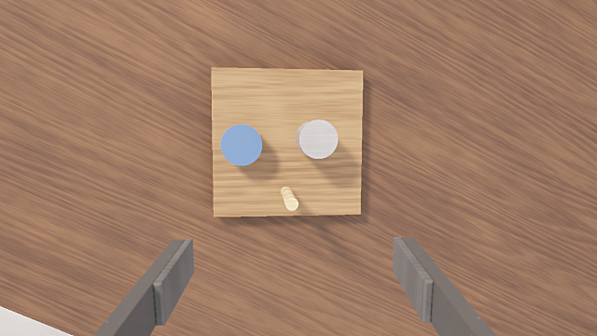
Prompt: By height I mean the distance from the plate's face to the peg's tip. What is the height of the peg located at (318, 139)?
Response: 3 cm

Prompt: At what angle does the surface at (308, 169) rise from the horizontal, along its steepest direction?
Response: 0 degrees

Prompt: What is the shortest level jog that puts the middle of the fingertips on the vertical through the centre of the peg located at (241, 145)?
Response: 4 cm

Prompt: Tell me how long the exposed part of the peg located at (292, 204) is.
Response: 6 cm

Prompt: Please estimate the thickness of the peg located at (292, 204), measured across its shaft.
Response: 1 cm

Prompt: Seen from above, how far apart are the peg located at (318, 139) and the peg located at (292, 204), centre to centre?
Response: 5 cm

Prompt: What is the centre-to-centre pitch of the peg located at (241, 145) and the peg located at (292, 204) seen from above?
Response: 5 cm

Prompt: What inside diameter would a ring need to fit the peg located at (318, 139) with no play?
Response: 3 cm

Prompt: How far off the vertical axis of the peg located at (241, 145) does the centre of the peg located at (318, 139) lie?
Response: 6 cm

